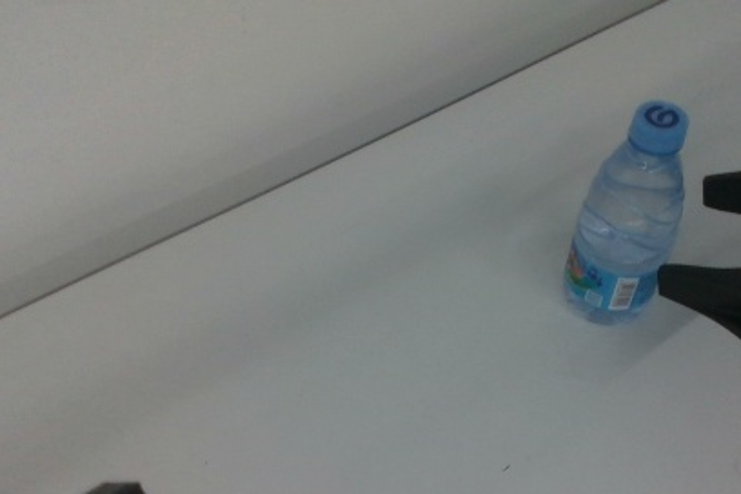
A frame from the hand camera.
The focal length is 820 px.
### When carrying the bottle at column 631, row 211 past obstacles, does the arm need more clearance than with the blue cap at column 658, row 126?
Yes

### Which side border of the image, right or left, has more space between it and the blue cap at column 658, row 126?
Left

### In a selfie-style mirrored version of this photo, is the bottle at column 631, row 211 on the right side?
No

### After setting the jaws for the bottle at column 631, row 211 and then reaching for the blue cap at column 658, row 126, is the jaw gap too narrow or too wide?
Too wide

